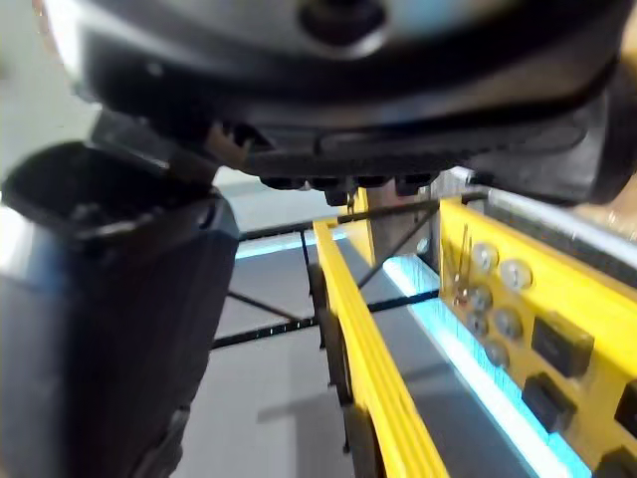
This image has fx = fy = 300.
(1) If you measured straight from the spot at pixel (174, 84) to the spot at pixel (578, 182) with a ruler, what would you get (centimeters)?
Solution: Close to 11.7 cm.
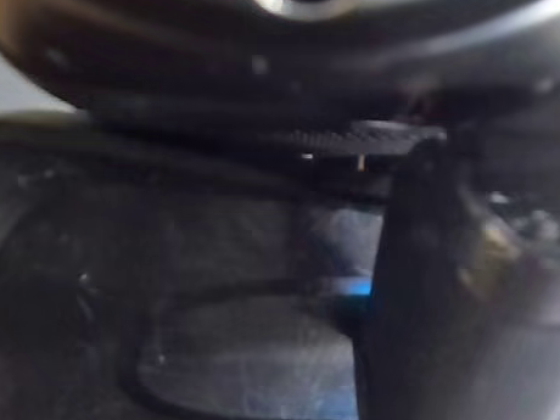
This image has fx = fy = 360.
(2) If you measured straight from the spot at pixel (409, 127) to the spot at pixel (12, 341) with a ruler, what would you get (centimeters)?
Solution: Close to 8.7 cm.
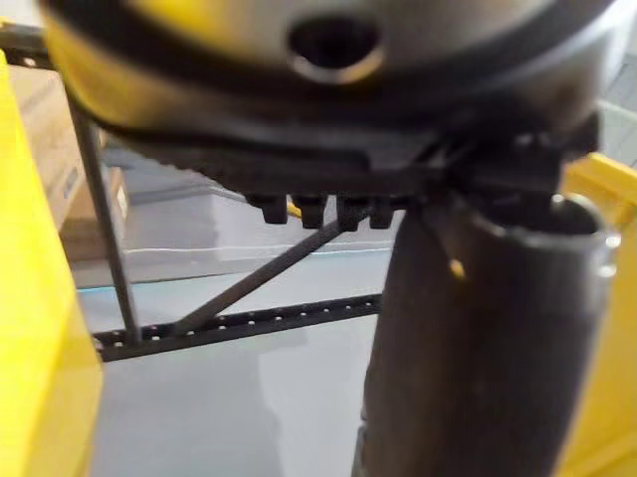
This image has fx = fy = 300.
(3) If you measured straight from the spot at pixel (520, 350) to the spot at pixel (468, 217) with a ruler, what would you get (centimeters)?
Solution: Close to 2.1 cm.
